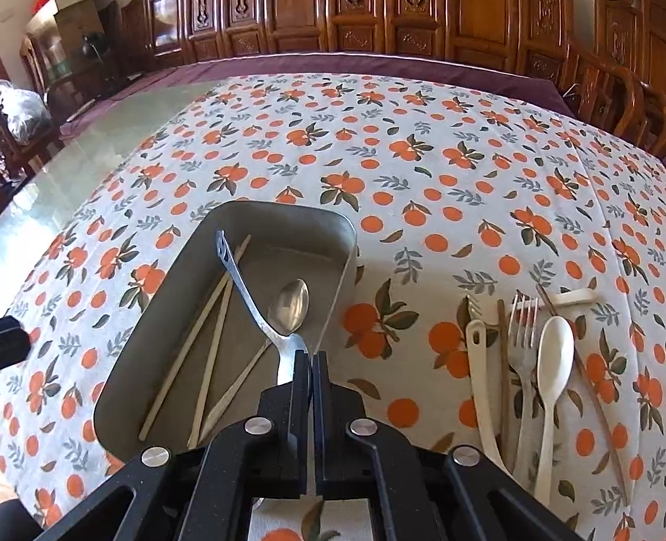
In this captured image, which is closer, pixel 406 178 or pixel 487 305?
pixel 487 305

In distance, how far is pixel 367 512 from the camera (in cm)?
15.9

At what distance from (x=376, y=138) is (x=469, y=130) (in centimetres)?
14.1

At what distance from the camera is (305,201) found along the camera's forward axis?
0.330m

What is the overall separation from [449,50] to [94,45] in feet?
5.344

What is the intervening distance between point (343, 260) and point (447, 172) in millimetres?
180

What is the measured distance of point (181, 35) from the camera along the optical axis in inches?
45.97

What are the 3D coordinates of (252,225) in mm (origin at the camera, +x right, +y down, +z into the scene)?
(-68, -38, 270)

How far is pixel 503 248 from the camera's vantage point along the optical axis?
27.5cm

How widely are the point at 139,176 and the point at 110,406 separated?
14.18 inches

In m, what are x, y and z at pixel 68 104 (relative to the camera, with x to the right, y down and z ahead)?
(-1.285, -0.849, 1.064)

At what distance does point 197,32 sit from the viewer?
44.92 inches

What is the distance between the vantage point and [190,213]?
0.335 m

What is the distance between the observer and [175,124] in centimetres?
50.1

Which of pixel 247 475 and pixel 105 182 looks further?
pixel 105 182

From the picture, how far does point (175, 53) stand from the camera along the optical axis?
48.52 inches

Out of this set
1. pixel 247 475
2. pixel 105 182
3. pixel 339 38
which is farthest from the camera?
pixel 339 38
